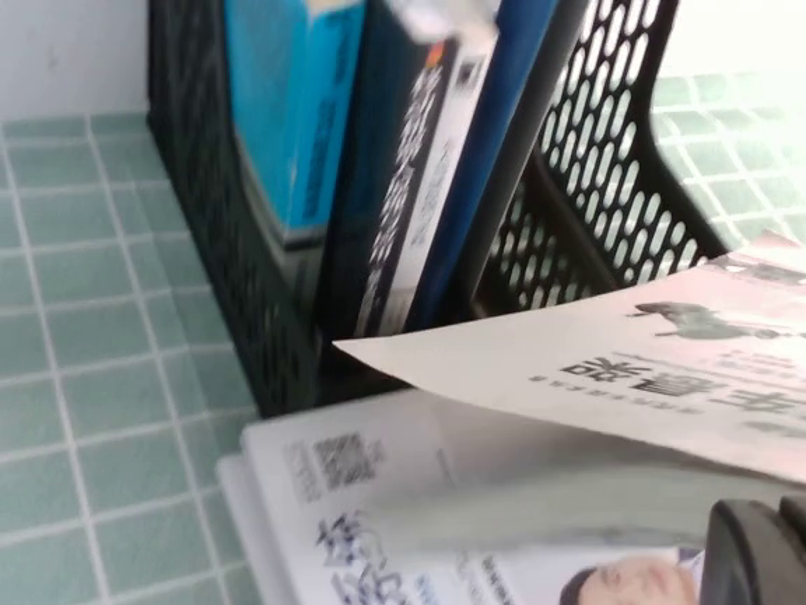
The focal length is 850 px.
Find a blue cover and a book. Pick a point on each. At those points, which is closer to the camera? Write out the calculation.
Blue cover: at (496, 101), depth ≈ 30.0 cm
Book: at (414, 41), depth ≈ 26.3 cm
Comparison: 26.3 < 30.0
Answer: book
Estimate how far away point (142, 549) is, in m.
0.40
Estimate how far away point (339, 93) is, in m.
0.30
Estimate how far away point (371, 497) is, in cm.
34.5
